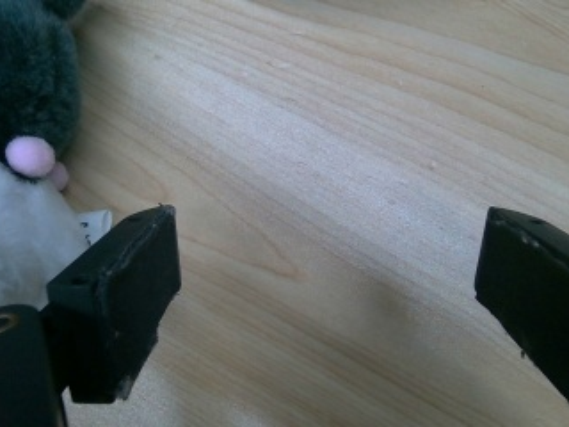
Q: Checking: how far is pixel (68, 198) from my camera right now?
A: 124 mm
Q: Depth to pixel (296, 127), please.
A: 134 mm
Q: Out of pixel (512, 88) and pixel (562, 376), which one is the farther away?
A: pixel (512, 88)
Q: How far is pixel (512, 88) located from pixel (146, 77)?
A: 135 mm
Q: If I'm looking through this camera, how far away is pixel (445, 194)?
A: 131 mm
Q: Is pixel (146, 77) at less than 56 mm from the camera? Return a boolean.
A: false
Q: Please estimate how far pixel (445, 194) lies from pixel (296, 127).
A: 56 mm
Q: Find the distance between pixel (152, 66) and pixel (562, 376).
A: 144 mm
